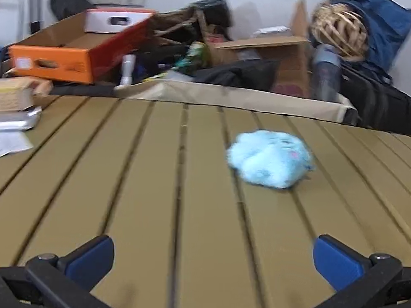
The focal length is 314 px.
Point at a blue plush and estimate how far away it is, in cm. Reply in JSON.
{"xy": [270, 159], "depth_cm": 32.6}
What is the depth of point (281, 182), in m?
0.32
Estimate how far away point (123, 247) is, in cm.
22.9
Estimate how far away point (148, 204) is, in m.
0.28
